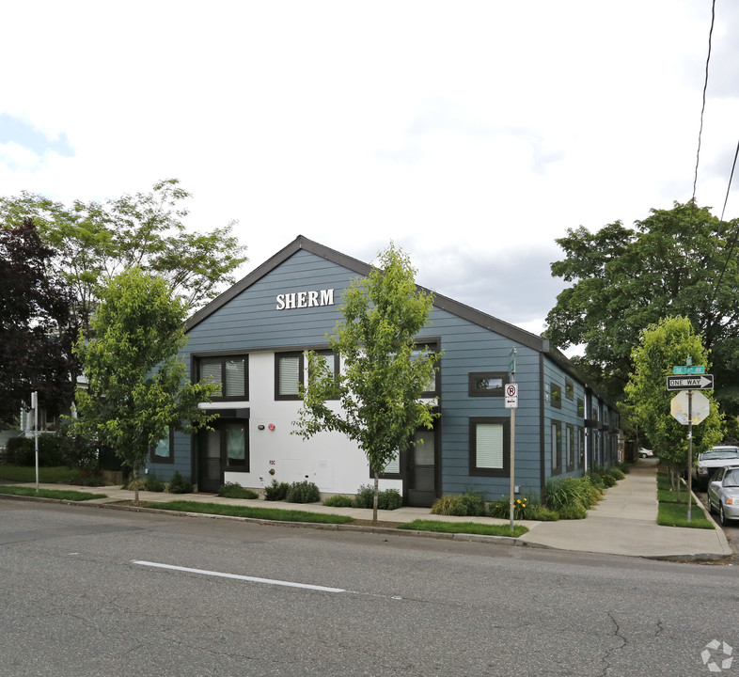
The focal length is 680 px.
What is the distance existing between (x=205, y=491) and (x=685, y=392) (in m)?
13.6

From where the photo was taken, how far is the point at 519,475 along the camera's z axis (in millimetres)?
15883

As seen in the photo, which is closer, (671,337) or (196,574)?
(196,574)

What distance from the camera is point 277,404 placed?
63.6ft

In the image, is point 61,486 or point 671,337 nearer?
point 671,337

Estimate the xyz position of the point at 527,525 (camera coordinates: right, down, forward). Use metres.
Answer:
(3.29, 3.88, 14.08)

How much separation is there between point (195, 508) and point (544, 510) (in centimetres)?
828

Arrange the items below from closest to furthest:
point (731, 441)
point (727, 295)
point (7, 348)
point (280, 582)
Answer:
point (280, 582) < point (7, 348) < point (727, 295) < point (731, 441)

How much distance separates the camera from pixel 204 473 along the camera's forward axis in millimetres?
20656

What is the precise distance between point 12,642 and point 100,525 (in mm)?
8493

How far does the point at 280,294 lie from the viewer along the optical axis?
19.5 metres

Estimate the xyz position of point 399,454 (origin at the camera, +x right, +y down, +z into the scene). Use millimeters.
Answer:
(762, 2988, 17422)

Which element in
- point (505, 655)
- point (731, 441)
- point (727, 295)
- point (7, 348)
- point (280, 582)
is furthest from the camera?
point (731, 441)

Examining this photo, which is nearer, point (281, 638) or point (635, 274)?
point (281, 638)

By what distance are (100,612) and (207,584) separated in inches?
62.0

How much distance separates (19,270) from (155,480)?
29.1 ft

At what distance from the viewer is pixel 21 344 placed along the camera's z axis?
22578 millimetres

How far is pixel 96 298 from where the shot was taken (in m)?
31.3

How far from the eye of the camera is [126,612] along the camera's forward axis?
262 inches

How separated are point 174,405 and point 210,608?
429 inches

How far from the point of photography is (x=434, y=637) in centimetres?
593

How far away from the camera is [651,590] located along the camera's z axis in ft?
26.8

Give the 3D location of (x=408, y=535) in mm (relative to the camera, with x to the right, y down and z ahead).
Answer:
(760, 3837, 13188)
